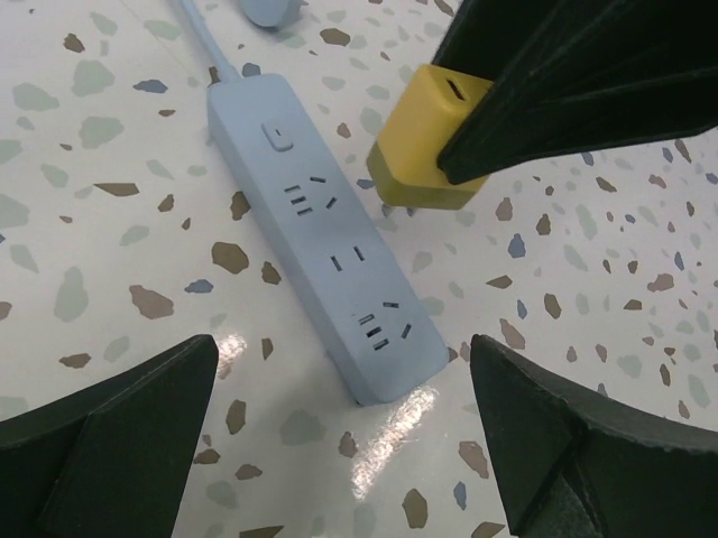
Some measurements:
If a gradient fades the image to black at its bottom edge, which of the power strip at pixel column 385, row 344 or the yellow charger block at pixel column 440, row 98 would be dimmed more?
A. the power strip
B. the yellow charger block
A. the power strip
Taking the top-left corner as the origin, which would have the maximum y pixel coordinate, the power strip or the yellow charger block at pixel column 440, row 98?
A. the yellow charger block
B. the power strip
B. the power strip
